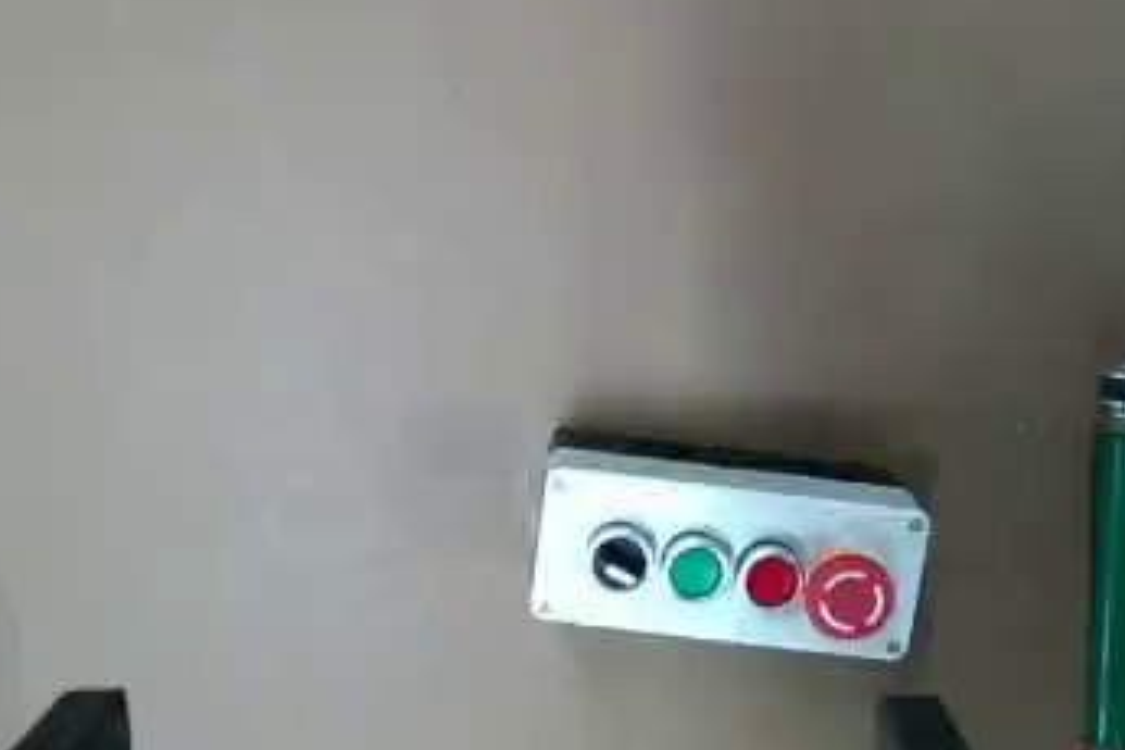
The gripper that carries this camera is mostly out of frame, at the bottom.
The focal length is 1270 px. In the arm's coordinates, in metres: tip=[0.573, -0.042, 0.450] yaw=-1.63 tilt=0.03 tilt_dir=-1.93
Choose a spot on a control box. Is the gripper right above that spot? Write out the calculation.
Control box: pixel (728, 572)
Spot straight below the gripper: (551, 283)
Gap right in the image: about 0.077 m
Gap up in the image: about -0.119 m
Image right, in the arm's axes = (cos(yaw), sin(yaw)) = (cos(-1.63), sin(-1.63)) = (-0.059, -0.998)
Image up, in the arm's axes = (-sin(yaw), cos(yaw)) = (0.998, -0.059)
Move = gap right * image right + gap up * image up = 0.077 * (-0.059, -0.998) + (-0.119) * (0.998, -0.059) = (-0.123, -0.070) m
New position = tip + move = (0.573, -0.042) + (-0.123, -0.070) = (0.450, -0.112) m
Distance to move = sqrt((-0.123)^2 + (-0.070)^2) = 0.142 m
Lined up (within 0.02 m)? 0.142 >= 0.02, so no
